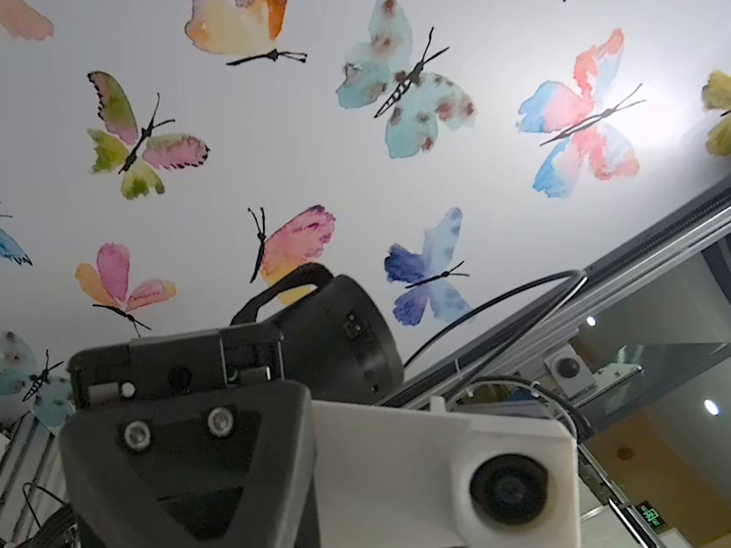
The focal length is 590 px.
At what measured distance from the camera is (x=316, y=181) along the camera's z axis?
705 mm

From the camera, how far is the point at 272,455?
0.404 feet

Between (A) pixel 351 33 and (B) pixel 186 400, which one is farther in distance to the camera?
(A) pixel 351 33

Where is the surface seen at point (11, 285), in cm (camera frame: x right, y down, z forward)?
(-43.3, 0.8, 65.8)

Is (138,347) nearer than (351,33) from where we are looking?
Yes

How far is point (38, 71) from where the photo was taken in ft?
1.95

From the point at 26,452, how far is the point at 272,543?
72.6 cm

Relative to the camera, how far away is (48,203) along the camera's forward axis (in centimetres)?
63.9

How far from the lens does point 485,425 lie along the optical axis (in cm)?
15.3

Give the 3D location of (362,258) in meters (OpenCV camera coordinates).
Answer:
(-0.010, -0.013, 0.751)

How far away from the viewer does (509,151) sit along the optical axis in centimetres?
74.7

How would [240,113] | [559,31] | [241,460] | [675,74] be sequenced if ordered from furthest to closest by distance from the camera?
[675,74] → [559,31] → [240,113] → [241,460]

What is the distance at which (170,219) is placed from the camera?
679 millimetres

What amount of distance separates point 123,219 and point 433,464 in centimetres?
60.2

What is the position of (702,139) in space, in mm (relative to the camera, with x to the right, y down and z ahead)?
(350, -126, 799)

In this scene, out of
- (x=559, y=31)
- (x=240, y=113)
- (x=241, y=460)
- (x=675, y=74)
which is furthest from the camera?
(x=675, y=74)

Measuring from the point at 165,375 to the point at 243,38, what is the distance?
55.1 centimetres

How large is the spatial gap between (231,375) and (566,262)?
711 mm

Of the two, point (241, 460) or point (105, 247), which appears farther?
point (105, 247)

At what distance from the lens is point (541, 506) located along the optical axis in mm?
150

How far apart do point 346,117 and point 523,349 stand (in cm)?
35.5

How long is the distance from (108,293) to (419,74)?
41.7cm

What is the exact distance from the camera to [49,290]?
0.67m
